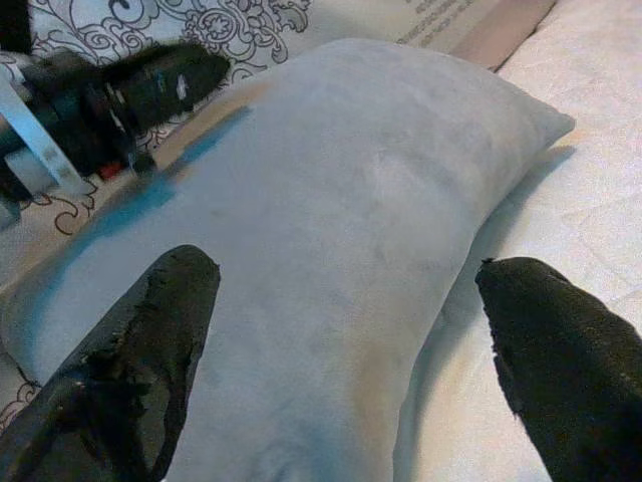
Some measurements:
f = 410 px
| soft grey rectangular pillow position in the image | (x=332, y=230) |
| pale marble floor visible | no |
| true distance the point at (x=581, y=53) to the point at (x=147, y=317) | 26 inches |
